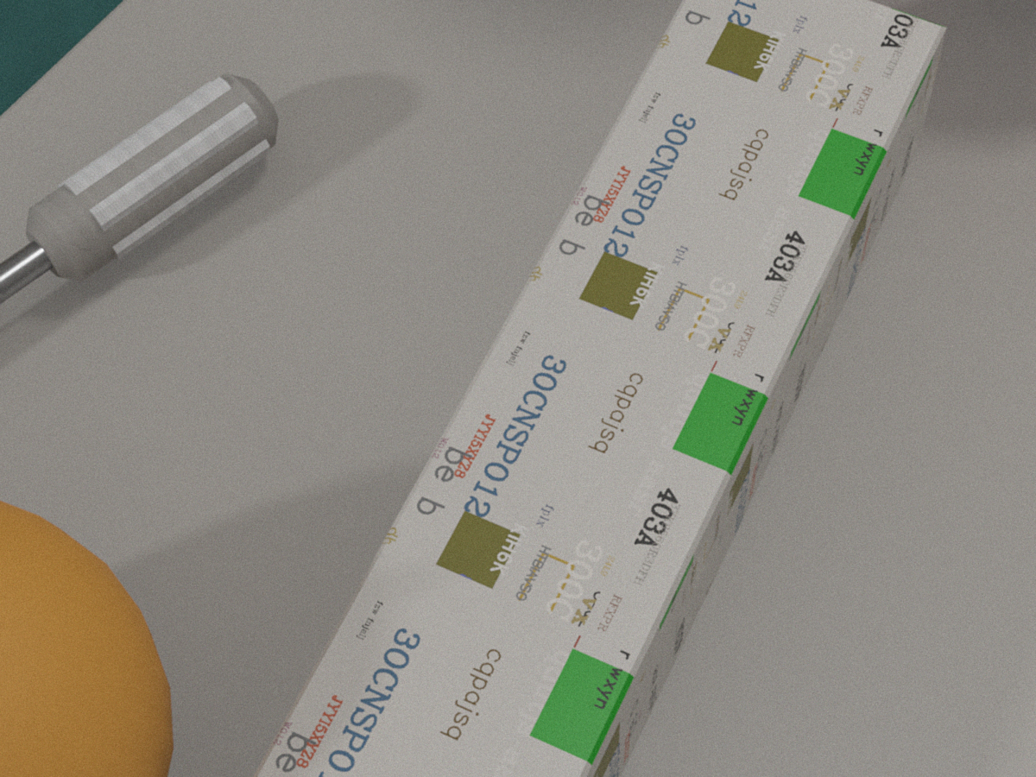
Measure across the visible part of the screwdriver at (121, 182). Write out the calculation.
Physical size ~ 1.7 cm
Edge pixels: (102, 155), (156, 232)
Size in pixels = sqrt((156 - 102)**2 + (232 - 155)**2) = 94 px
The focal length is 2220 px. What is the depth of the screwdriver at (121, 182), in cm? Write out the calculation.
Distance from the camera = focal length * physical size / size in pixels = 2220 * 1.7 / 94 = 40.1 cm
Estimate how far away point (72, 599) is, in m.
0.315
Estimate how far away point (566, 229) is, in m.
0.365
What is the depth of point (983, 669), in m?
0.367
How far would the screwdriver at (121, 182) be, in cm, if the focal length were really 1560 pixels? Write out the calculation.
Distance from the camera = focal length * physical size / size in pixels = 1560 * 1.7 / 94 = 28.2 cm
